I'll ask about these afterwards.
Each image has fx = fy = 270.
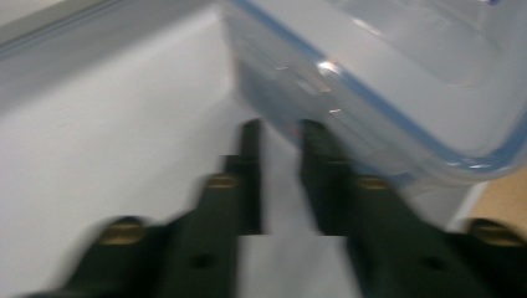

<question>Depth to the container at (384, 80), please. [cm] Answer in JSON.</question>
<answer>{"value_cm": 17.9}</answer>
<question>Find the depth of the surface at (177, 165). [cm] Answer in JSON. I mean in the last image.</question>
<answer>{"value_cm": 14.1}</answer>
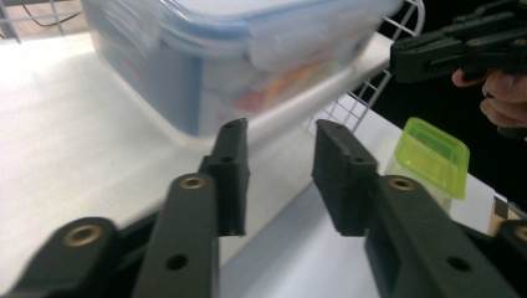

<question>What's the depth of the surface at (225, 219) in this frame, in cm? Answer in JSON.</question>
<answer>{"value_cm": 8.3}</answer>
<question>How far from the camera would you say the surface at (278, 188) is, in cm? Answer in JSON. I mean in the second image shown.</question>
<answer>{"value_cm": 36.5}</answer>
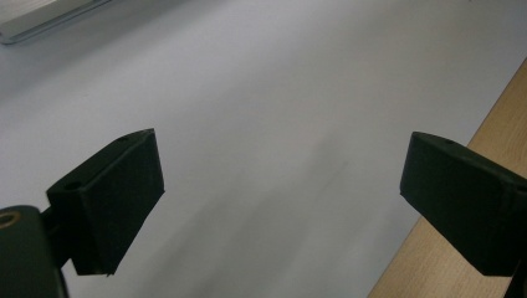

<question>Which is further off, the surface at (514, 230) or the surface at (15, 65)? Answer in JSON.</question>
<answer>{"value": "surface at (15, 65)"}</answer>
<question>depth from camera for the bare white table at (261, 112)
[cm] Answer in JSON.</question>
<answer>{"value_cm": 16.1}</answer>
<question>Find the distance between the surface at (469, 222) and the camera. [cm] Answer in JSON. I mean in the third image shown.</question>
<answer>{"value_cm": 6.9}</answer>
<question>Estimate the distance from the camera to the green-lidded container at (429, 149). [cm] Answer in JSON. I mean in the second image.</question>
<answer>{"value_cm": 44.9}</answer>
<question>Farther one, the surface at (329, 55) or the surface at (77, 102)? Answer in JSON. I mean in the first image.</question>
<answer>{"value": "surface at (329, 55)"}</answer>
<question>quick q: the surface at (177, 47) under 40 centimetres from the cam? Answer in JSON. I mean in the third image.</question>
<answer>{"value": true}</answer>
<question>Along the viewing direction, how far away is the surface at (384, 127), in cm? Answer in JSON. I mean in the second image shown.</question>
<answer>{"value_cm": 54.1}</answer>
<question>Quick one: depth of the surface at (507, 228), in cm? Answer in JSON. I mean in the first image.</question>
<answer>{"value_cm": 6.3}</answer>
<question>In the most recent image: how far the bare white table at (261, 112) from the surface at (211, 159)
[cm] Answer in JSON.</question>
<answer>{"value_cm": 4.1}</answer>
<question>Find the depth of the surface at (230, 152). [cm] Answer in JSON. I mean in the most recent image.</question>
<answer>{"value_cm": 14.7}</answer>
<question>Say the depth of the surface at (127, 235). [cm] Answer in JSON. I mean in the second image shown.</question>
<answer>{"value_cm": 6.4}</answer>
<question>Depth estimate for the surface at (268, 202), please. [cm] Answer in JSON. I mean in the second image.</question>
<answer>{"value_cm": 34.8}</answer>
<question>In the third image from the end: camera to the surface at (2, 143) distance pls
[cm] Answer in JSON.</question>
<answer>{"value_cm": 13.8}</answer>
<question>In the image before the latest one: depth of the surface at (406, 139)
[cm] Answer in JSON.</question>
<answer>{"value_cm": 44.8}</answer>
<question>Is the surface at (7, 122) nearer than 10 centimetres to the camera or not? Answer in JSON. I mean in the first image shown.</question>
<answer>{"value": false}</answer>
